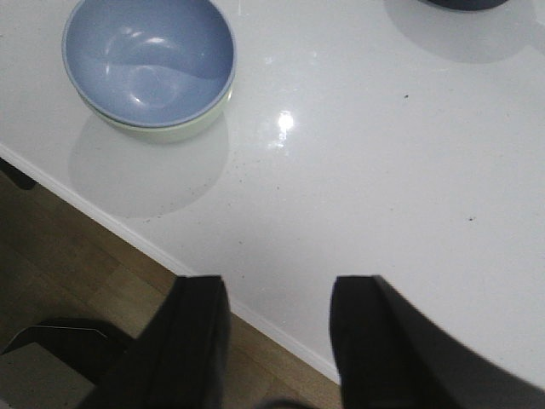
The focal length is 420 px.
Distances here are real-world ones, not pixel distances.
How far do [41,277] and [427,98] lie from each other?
103.0cm

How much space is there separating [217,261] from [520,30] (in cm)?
42.3

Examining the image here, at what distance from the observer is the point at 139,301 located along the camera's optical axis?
3.490 ft

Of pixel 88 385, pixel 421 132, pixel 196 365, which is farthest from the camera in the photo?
pixel 88 385

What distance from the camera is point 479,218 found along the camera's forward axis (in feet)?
1.241

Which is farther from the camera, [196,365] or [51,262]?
[51,262]

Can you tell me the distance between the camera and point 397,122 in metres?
0.415

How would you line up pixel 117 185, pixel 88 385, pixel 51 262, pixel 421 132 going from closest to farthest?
pixel 117 185, pixel 421 132, pixel 88 385, pixel 51 262

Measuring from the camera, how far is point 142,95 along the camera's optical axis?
392 millimetres

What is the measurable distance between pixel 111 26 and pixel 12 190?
0.985m

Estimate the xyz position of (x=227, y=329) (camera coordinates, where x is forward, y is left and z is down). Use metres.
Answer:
(0.106, 0.011, 0.034)

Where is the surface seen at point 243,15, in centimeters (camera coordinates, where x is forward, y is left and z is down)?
(45.9, 2.9, -19.4)

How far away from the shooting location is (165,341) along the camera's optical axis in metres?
0.084

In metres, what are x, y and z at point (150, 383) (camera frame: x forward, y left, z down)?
(0.074, 0.021, 0.033)

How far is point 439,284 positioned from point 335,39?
0.270 meters

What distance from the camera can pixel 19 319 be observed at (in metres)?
1.031

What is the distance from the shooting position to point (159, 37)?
15.50 inches

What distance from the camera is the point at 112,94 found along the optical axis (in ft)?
1.225

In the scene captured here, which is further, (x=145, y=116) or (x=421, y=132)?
(x=421, y=132)

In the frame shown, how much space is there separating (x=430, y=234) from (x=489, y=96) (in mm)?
172

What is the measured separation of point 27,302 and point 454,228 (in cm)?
104.6

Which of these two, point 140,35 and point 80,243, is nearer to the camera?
point 140,35

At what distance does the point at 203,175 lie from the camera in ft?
1.242
